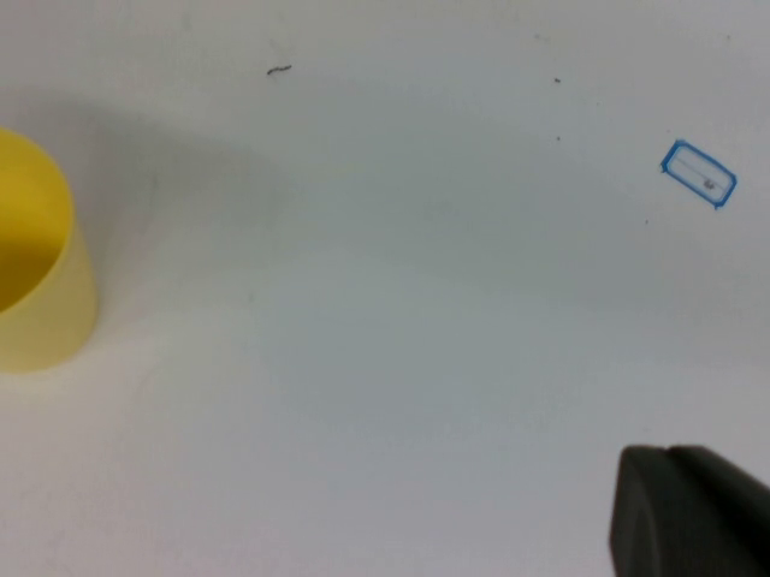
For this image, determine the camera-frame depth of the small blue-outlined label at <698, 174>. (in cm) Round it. around 39 cm
